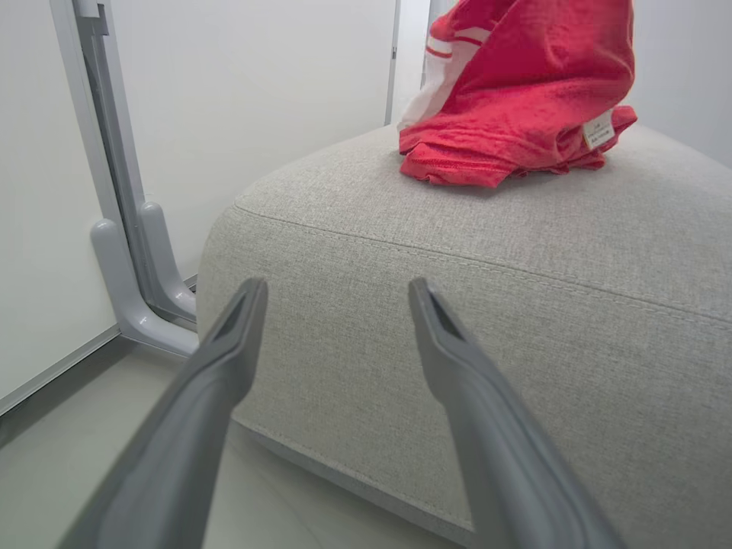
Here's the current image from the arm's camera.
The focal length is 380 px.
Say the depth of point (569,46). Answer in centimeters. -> Depth: 26.5 centimeters.
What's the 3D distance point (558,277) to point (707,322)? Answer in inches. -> 3.0 inches
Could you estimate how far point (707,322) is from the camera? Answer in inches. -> Looks like 7.9 inches.
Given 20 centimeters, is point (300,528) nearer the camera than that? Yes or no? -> No
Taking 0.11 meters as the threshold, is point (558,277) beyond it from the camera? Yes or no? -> Yes
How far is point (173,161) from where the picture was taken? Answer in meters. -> I'd estimate 0.574 meters.
